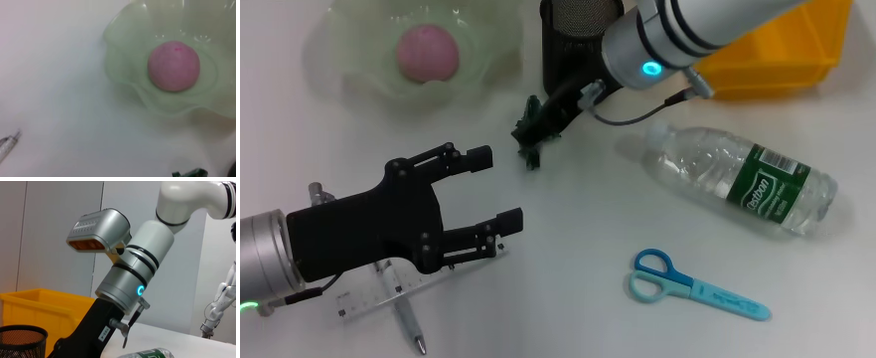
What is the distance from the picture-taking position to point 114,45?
0.964ft

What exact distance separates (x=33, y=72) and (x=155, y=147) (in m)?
0.21

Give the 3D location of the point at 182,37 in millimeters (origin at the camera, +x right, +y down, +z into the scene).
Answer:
(96, -80, 348)

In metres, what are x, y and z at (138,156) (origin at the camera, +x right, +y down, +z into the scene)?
(0.020, 0.075, 0.249)

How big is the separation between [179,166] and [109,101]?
114 mm

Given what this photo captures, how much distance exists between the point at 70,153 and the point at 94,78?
0.11 metres

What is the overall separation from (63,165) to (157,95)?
142 millimetres

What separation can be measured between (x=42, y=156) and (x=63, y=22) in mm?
241

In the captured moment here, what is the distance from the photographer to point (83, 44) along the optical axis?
362 millimetres

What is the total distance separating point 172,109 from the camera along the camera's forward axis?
27.8 centimetres

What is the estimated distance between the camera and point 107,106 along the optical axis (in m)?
0.29

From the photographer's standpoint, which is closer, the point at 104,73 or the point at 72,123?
the point at 72,123

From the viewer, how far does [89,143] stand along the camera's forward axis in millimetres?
262

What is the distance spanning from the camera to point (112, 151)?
0.26 meters

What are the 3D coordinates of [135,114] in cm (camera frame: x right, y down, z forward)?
(1.9, 3.3, 28.0)

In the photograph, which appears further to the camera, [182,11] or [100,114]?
[182,11]

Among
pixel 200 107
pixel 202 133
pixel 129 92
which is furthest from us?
pixel 129 92

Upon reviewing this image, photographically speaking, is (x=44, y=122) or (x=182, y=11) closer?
(x=44, y=122)

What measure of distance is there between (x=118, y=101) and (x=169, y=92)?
0.223 feet

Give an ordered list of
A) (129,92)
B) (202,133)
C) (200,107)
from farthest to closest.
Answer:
(129,92)
(202,133)
(200,107)

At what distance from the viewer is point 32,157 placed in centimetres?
25.6

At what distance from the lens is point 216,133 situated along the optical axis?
259 mm

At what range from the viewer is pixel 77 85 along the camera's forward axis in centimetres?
31.3
